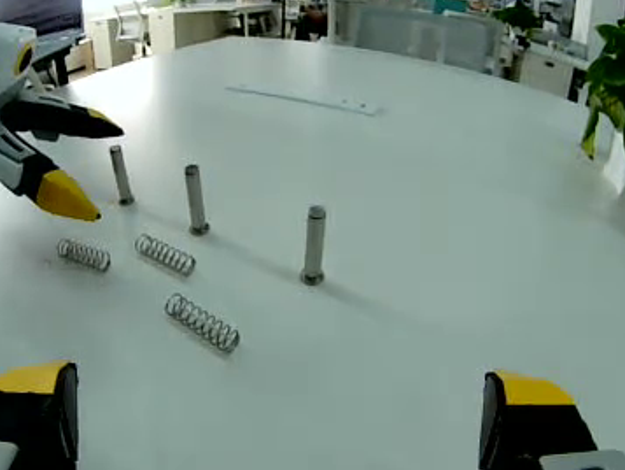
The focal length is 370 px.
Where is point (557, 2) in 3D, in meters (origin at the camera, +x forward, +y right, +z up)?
(4.011, 3.995, 3.401)

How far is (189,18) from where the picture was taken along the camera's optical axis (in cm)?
329.8

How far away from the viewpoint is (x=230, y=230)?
0.306m

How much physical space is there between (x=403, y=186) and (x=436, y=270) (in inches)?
5.01

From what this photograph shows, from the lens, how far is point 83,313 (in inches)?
8.60

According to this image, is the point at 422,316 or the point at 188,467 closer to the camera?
the point at 188,467

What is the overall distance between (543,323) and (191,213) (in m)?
0.290

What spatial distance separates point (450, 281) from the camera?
0.272 m

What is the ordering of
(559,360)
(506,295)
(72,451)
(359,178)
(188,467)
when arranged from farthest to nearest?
1. (359,178)
2. (506,295)
3. (559,360)
4. (188,467)
5. (72,451)

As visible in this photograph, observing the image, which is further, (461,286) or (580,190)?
(580,190)

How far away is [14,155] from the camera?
0.189 meters

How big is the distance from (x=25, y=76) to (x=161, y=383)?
26.7 centimetres

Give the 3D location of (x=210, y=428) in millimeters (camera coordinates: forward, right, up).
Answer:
(171, -50, -103)

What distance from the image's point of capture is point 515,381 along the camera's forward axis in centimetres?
9.7

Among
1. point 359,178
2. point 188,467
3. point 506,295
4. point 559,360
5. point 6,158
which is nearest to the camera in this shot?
point 188,467

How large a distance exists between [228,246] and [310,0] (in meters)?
4.141

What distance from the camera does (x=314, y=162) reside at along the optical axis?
0.412 metres

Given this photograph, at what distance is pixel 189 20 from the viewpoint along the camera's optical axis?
3.304 metres

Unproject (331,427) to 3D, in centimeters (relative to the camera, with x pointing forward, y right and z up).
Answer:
(17.9, 1.2, -10.2)

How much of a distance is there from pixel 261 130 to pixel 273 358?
34.7cm

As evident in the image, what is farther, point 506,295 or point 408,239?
point 408,239

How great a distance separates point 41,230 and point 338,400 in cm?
29.6

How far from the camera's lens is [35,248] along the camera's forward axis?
0.261 m
